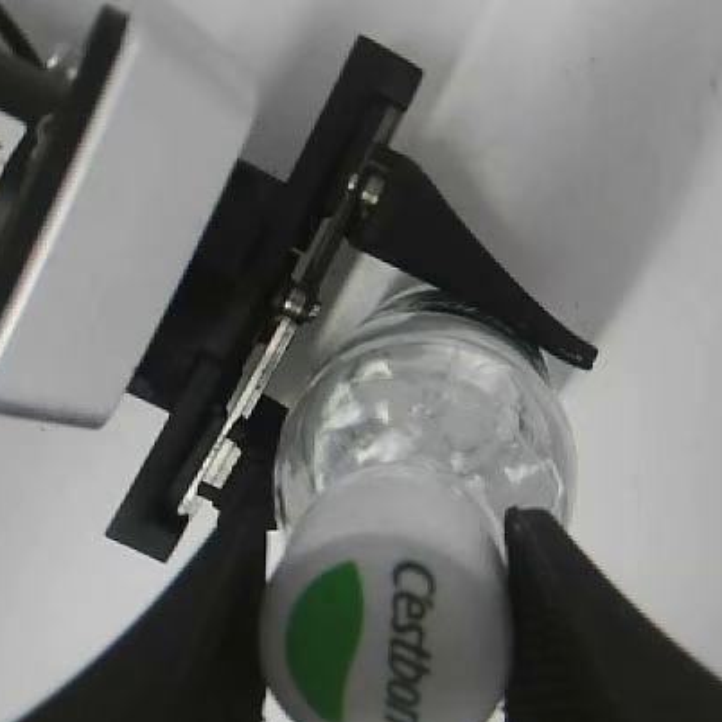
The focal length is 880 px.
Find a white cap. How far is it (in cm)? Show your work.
Position in the image: (387, 633)
Edge pixels: (263, 615), (509, 615)
Size in pixels = 509 - 263 = 246 px
Actual size ≈ 3.0 cm
Distance from the camera = focal length * actual size / size in pixels = 880 * 3.0 / 246 = 10.7 cm
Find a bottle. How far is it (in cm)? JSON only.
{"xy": [431, 426], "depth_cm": 15.7}
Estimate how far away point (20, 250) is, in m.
0.14
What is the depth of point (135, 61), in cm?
13.7
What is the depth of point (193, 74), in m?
0.14
